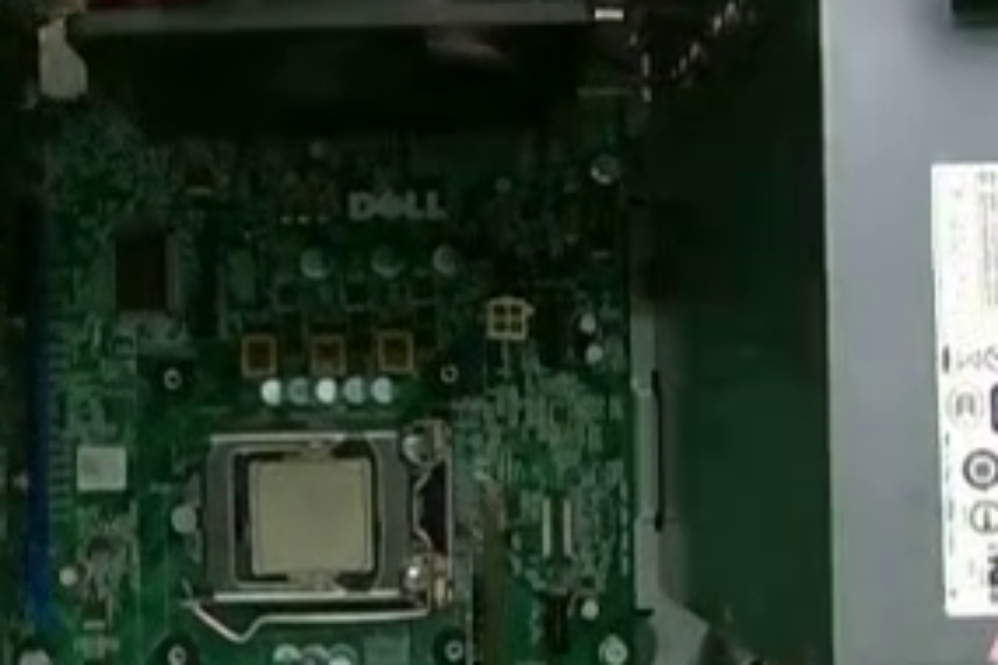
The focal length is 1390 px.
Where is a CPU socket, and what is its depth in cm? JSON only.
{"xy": [323, 523], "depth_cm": 37.1}
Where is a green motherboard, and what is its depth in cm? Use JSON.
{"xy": [131, 418], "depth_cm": 37.6}
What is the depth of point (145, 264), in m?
0.375
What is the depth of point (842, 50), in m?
0.238
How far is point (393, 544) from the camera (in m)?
0.371
